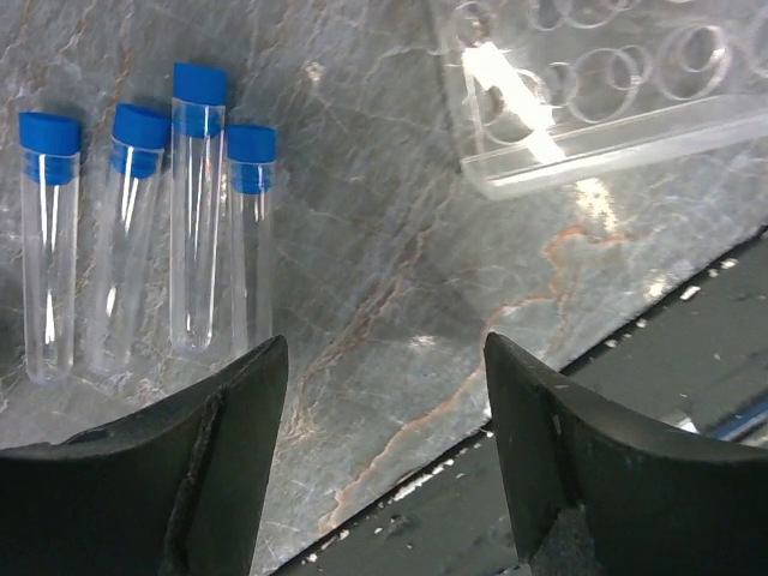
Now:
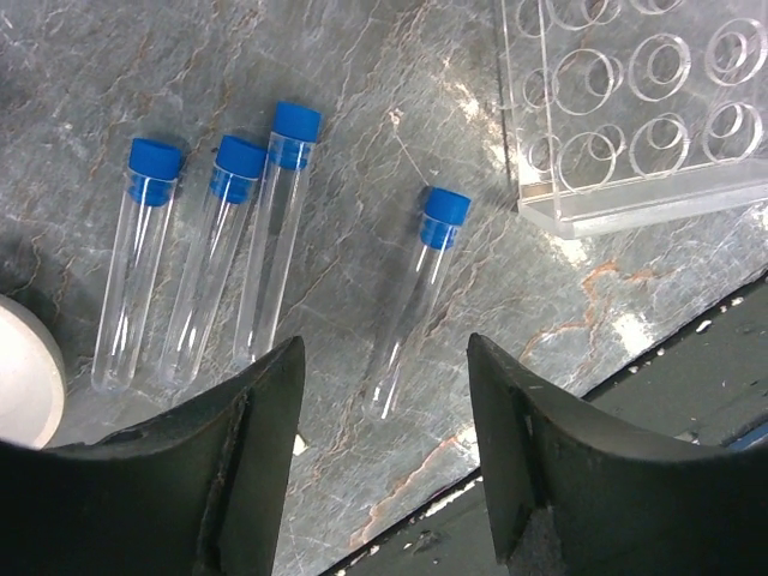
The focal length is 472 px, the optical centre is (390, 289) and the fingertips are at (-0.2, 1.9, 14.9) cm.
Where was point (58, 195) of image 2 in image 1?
out of view
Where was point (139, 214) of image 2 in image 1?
[41, 194]
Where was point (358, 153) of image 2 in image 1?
[276, 116]
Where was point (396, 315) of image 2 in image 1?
[339, 292]
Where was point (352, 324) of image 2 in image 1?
[293, 304]
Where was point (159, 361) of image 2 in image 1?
[96, 349]
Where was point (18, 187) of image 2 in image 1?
out of view
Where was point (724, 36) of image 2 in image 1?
out of view
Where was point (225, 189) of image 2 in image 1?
[126, 163]
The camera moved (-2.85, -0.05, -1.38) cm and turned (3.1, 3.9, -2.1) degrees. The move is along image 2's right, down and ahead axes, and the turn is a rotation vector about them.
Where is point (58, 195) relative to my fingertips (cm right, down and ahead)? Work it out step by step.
Match in image 1: out of view, so can't triangulate
Depth by eye ≈ 14.0 cm
Right of the camera ≈ -10.0 cm
Down from the camera ≈ -2.9 cm
Offset = (right, down, depth) - fingertips = (-10.0, -2.9, 14.0) - (-0.2, 1.9, 14.9) = (-9.8, -4.8, -0.9) cm
Between the fingers? no
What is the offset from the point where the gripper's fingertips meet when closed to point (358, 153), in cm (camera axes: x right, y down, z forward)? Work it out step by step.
Match in image 1: (276, 116)
Lens distortion: small
Corrected for the turn = (276, 116) rotated by (-3.1, -3.9, 2.1) degrees = (250, 137)
Disparity in x = 250 - 358 = -108 px
Pixels from centre = 250 - 390 = -140 px
Depth = (focal length * move right - pixels from centre * move ahead) / disparity = (472 * (-2.85) - (-140) * (-1.38)) / (-108) = (-1345.2 - 193.2) / (-108) = -1538.4 / (-108) = 14.2 cm
Right of the camera = (x - centre x) * depth / focal length = (358 - 390) * 14.2 / 472 = -1.0 cm
Down from the camera = (y - centre y) * depth / focal length = (153 - 289) * 14.2 / 472 = -4.1 cm
Offset = (right, down, depth) - fingertips = (-1.0, -4.1, 14.2) - (-0.2, 1.9, 14.9) = (-0.8, -6.0, -0.7) cm
Between the fingers? no
